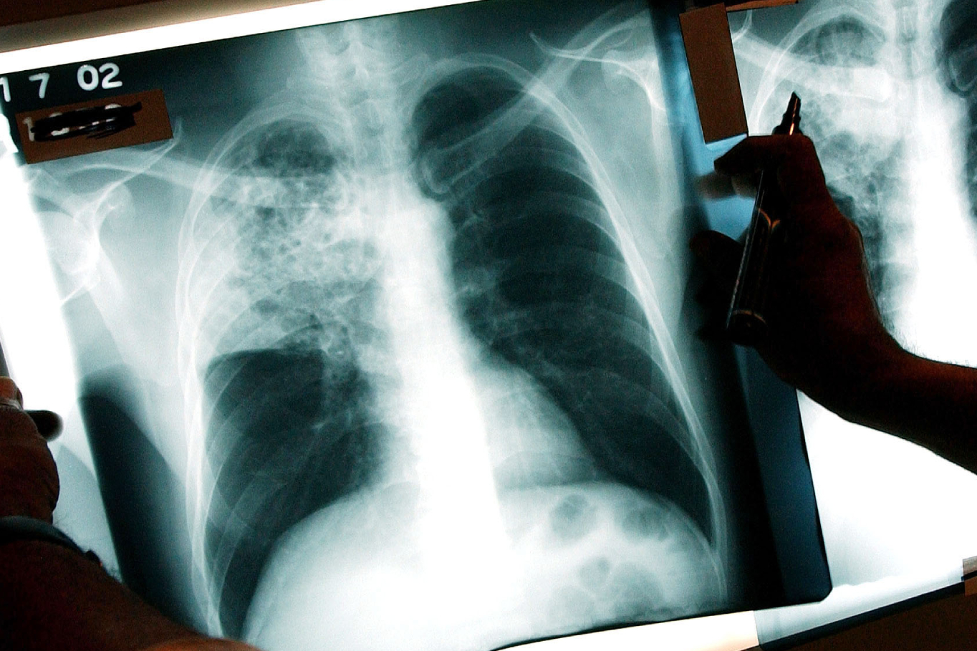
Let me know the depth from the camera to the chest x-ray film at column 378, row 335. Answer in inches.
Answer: 23.1
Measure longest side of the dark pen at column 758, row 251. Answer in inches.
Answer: 5.0
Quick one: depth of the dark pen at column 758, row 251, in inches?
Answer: 22.6
